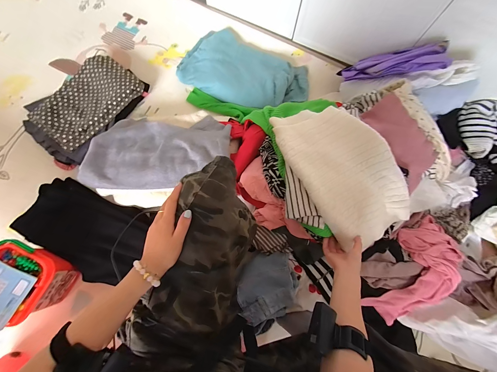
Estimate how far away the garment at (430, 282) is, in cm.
65.8
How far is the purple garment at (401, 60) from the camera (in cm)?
69.5
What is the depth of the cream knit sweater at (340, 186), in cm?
57.2
